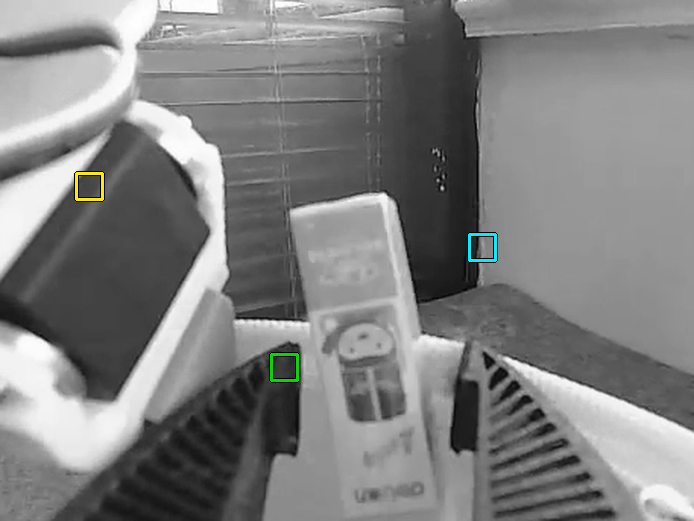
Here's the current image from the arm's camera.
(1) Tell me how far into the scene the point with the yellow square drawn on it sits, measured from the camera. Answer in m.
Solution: 0.084 m or so.
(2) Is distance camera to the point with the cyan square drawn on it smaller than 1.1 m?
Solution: Yes.
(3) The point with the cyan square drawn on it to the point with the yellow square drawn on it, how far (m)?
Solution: My estimate is 0.642 m.
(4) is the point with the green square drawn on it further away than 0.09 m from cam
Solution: Yes.
